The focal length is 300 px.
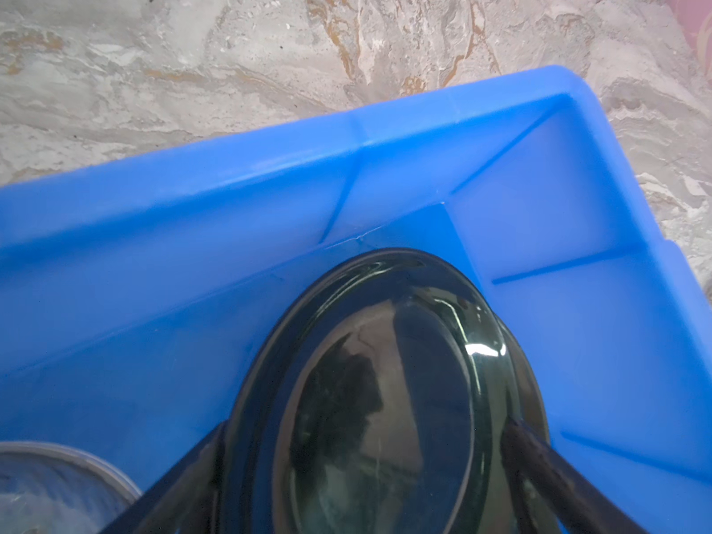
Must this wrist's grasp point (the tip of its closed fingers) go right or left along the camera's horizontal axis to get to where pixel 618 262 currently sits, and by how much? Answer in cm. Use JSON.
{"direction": "right", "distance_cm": 10.4}

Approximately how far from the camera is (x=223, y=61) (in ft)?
0.593

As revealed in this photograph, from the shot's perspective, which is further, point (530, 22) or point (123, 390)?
point (530, 22)

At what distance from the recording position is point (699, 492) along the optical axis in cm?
12.0

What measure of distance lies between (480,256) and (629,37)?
353mm

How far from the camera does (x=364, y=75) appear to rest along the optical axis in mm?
207

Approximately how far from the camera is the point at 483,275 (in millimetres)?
189

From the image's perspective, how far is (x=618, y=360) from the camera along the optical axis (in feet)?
0.434

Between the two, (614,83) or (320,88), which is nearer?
(320,88)

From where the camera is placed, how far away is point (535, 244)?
150 millimetres

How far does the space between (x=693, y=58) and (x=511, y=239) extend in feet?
1.473

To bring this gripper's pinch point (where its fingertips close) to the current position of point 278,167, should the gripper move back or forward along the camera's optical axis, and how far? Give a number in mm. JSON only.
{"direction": "back", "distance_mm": 22}

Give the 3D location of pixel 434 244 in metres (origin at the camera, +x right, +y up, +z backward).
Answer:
(0.051, 0.014, -0.190)

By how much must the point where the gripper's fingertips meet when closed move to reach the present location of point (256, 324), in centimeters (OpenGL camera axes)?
(-5.4, 2.2, -5.7)

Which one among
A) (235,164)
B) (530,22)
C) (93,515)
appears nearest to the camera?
(235,164)

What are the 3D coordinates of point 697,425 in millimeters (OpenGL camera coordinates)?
(137, -59, -113)

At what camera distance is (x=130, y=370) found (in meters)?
0.135

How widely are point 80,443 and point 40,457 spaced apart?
0.90 inches

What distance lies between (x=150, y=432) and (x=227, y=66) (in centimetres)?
18.5

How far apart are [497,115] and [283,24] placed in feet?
0.548

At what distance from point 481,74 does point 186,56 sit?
21.3 cm

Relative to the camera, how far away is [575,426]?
166 mm

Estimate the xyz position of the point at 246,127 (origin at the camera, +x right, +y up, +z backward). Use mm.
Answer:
(-63, 76, -177)

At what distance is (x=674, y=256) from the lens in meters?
0.111

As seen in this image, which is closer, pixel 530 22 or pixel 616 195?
pixel 616 195

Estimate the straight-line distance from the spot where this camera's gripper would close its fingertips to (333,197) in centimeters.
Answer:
7.3

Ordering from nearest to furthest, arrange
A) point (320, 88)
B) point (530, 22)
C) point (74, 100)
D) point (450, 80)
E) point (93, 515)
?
point (93, 515)
point (74, 100)
point (320, 88)
point (450, 80)
point (530, 22)
